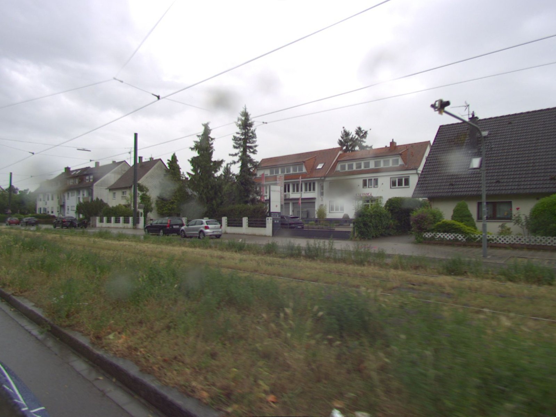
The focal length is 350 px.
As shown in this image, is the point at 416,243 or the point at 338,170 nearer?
the point at 416,243

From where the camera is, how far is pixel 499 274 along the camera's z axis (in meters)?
8.89

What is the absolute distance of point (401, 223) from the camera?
26970 millimetres

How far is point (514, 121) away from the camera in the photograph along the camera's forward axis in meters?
24.6

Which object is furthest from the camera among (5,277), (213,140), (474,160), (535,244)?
(213,140)

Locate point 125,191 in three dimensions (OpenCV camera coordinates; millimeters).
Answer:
(-24167, -2550, 55311)

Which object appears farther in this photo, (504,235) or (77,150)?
(77,150)

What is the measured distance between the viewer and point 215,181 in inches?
1339

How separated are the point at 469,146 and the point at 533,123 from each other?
4.17 m

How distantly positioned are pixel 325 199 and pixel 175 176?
80.1ft

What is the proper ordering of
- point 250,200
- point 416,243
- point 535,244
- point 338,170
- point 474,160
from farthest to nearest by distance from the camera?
1. point 338,170
2. point 250,200
3. point 474,160
4. point 416,243
5. point 535,244

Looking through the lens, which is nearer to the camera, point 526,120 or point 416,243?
point 416,243

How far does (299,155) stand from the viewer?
63.5 m

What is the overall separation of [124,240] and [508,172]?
24.6m

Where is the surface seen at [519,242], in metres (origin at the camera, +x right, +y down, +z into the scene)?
(11.33, 1.55, 16.10)

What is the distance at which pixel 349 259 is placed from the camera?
37.5 feet

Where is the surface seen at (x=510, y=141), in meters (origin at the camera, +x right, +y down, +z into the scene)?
(15.92, -4.48, 23.45)

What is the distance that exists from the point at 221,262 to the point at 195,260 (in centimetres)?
115

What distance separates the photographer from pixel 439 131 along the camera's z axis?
92.6 feet

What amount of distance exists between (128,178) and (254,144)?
3452 centimetres

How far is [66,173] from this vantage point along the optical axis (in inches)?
3161

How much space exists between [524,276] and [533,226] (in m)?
13.0

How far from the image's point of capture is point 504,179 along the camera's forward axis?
21038 mm
